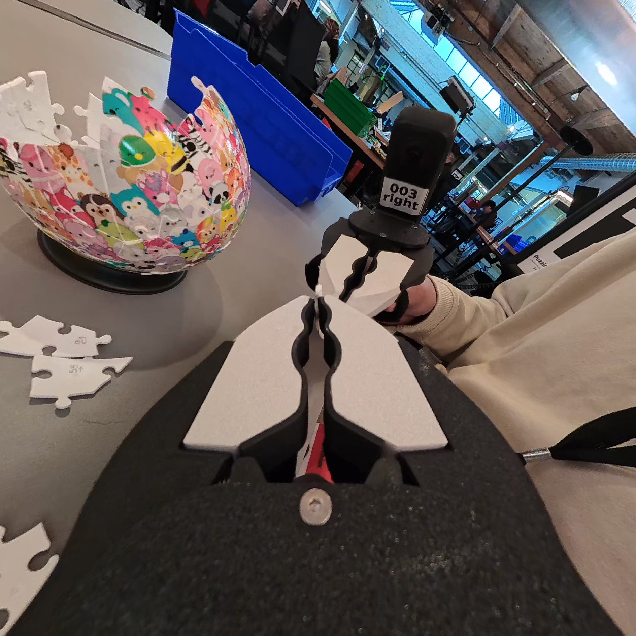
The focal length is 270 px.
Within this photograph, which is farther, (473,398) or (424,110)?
(473,398)

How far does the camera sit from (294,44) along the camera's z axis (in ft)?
5.523

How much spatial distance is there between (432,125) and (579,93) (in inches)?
266.72

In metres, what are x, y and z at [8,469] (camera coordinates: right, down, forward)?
(-0.126, 0.062, 0.111)

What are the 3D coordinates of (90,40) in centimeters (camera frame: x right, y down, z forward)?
(-32.8, -40.0, 39.4)

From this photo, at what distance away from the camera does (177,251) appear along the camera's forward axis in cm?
15.6

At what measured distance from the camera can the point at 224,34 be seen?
231.8 centimetres

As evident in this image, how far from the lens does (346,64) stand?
4.919 metres

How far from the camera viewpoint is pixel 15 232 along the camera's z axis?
0.170 m

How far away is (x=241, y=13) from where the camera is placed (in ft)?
7.587

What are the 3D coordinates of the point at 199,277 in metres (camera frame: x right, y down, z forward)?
(-0.104, -0.035, 0.239)

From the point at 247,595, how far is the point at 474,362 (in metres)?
0.368

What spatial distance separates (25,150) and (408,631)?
188 mm

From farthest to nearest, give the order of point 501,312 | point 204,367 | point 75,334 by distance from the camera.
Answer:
point 501,312, point 75,334, point 204,367

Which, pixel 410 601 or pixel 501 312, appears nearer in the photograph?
pixel 410 601

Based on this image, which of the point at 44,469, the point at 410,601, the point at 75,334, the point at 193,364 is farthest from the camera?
the point at 193,364

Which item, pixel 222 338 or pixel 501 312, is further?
pixel 501 312

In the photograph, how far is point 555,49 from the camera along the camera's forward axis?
409.3cm

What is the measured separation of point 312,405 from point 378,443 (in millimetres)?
168

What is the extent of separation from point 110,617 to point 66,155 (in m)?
0.151

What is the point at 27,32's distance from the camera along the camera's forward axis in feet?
1.016

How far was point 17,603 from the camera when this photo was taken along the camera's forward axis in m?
0.093

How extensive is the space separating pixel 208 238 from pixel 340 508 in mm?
156
